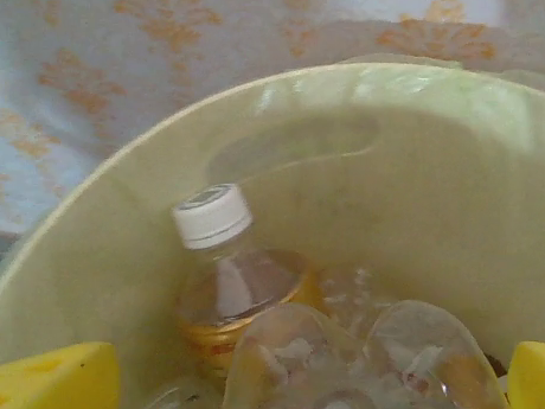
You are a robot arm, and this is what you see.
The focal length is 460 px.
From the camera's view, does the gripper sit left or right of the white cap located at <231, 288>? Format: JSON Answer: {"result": "right"}
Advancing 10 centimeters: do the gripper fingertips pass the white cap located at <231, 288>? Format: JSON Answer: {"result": true}
